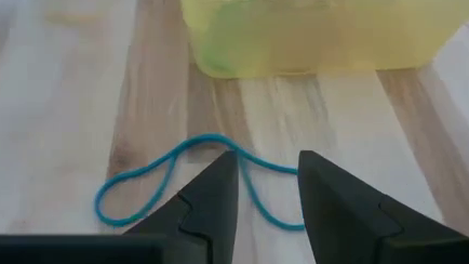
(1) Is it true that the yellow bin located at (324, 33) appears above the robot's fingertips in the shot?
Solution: yes
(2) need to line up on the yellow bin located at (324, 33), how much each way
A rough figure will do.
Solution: right: 4 centimetres, up: 2 centimetres
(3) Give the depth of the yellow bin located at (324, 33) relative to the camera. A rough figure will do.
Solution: roughly 21 centimetres
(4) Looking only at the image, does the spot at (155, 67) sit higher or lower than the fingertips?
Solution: higher
